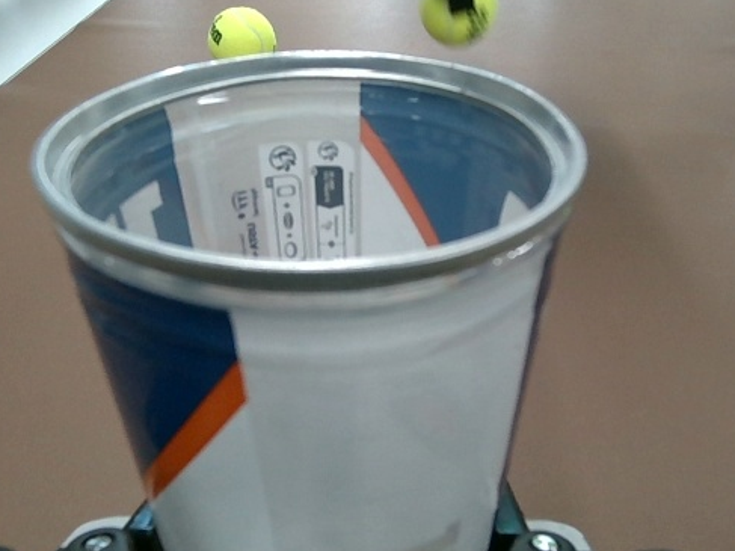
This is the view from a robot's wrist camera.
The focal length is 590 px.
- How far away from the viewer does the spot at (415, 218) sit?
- In camera coordinates, the spot at (415, 218) has a depth of 5.6 inches.
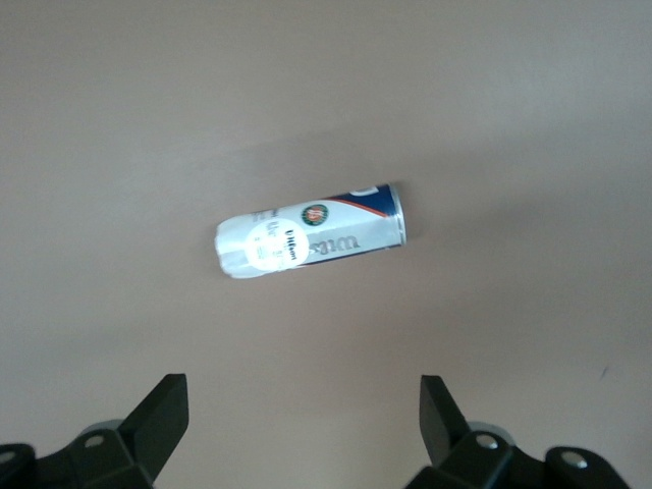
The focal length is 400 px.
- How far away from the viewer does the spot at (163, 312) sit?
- In camera coordinates, the spot at (163, 312) has a depth of 20.8 inches.
